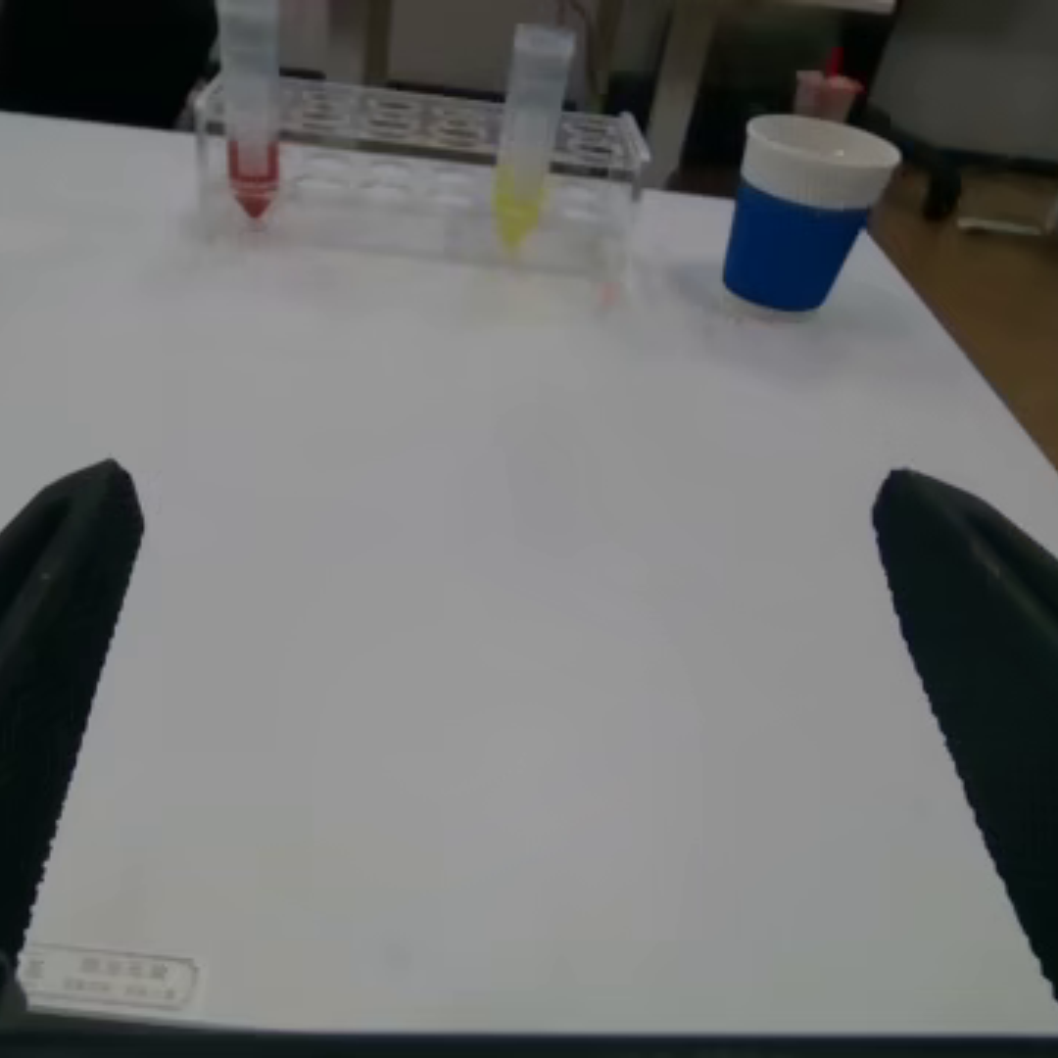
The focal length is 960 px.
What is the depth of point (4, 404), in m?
0.396
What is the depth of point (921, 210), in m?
2.867
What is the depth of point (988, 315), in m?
2.336
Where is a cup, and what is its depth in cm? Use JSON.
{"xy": [818, 163], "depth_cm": 46.6}
